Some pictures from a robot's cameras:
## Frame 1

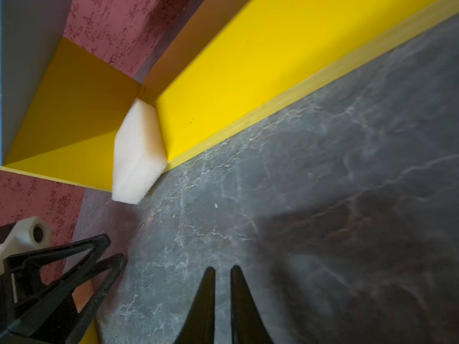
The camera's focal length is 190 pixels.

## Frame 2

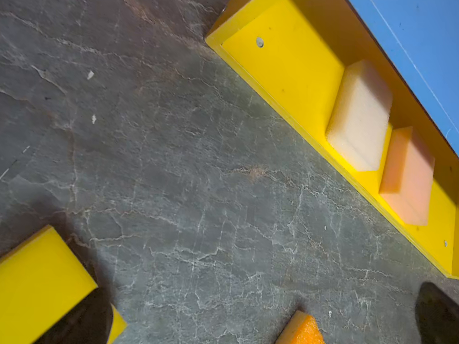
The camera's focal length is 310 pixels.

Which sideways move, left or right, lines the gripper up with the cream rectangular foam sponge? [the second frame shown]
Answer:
Right.
